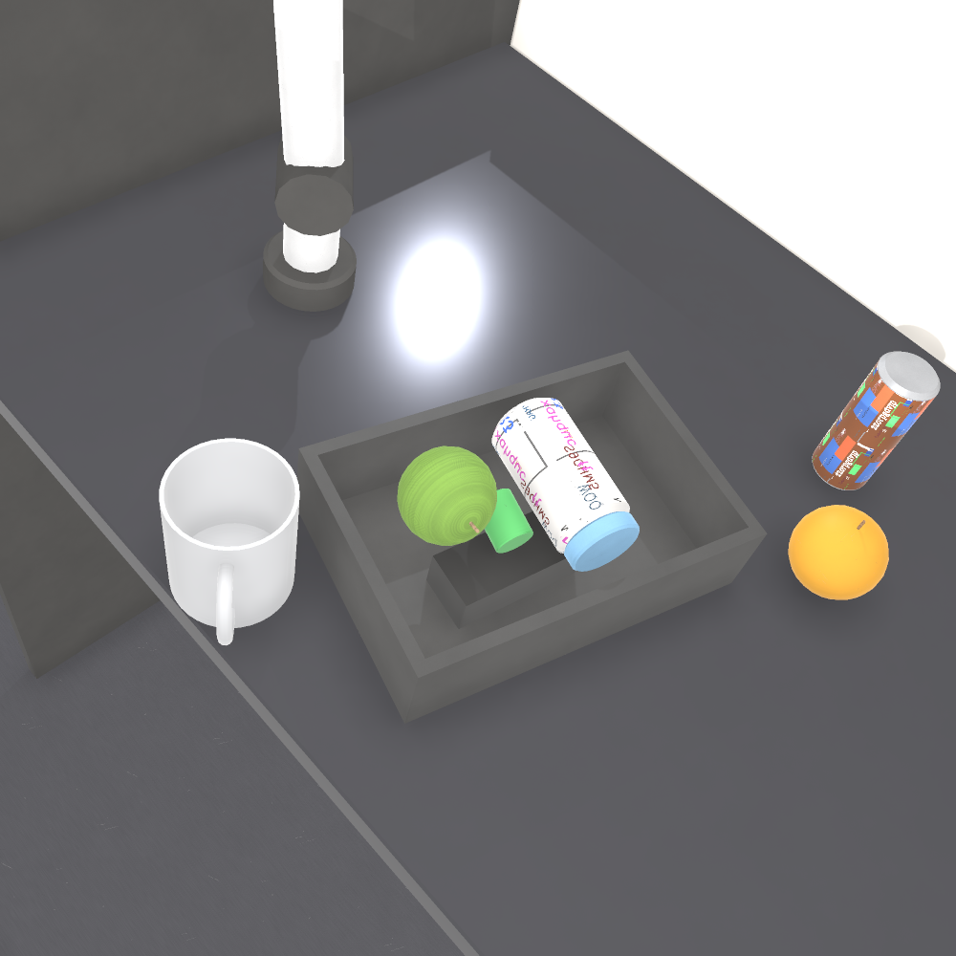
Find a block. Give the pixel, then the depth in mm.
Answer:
(494, 575), 774 mm

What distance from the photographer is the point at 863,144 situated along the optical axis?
40.52 inches

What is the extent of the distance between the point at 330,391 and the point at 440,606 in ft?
0.75

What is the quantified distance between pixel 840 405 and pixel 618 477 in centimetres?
26.1

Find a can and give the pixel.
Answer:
(876, 420)

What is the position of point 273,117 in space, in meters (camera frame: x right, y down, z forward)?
(-0.212, -0.374, 1.077)

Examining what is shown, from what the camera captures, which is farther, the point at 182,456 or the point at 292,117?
the point at 292,117

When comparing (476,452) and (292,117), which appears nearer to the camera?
(292,117)

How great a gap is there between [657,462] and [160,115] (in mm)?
561

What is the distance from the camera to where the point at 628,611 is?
0.78 m

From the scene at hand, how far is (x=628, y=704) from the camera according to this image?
2.540 feet

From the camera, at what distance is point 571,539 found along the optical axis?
755mm

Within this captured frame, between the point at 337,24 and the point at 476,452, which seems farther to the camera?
the point at 476,452

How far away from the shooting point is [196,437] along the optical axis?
848 millimetres

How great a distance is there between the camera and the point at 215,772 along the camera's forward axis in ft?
4.81

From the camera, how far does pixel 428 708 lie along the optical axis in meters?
0.73

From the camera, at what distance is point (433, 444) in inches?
32.79

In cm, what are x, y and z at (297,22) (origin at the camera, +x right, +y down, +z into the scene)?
(-12.8, -32.4, 74.0)

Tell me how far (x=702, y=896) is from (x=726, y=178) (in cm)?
78.4
